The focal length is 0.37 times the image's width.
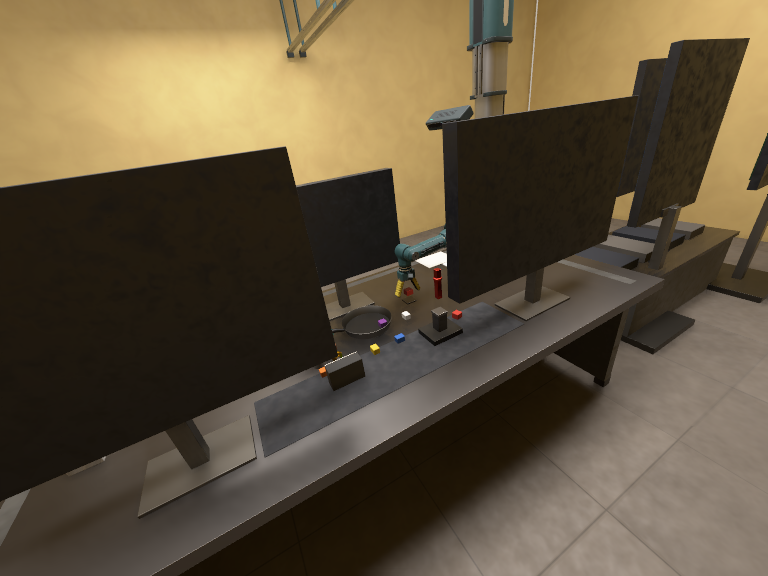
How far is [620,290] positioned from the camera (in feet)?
4.769

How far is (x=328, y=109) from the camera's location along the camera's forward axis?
12.209 feet

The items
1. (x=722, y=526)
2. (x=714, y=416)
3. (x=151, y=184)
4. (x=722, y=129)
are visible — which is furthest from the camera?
(x=722, y=129)

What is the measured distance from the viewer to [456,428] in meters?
1.744

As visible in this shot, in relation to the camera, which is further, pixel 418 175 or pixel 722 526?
pixel 418 175

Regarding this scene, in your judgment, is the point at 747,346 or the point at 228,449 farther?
the point at 747,346

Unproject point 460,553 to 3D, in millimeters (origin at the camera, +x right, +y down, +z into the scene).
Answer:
(311, 1078, 1239)

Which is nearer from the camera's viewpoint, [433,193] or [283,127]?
[283,127]

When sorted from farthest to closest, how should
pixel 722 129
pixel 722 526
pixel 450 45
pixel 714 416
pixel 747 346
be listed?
1. pixel 450 45
2. pixel 722 129
3. pixel 747 346
4. pixel 714 416
5. pixel 722 526

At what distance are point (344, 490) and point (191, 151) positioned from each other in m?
3.522

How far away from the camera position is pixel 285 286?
0.818m

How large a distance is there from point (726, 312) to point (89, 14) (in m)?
5.705

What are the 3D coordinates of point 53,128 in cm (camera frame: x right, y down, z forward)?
(-294.8, -142.3, 272.3)

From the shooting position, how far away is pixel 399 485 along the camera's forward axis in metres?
1.505

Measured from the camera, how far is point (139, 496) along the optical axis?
0.850 metres

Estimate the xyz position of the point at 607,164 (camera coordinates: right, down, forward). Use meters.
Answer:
(0.953, -0.527, 1.301)

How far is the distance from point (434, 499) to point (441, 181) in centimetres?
440.8

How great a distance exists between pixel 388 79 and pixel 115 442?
447.3 centimetres

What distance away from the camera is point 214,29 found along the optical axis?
2992mm

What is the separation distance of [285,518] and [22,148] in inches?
148.40

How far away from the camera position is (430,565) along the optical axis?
1218 millimetres

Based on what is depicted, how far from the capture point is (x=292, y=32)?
329.0 centimetres

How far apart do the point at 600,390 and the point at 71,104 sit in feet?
15.621
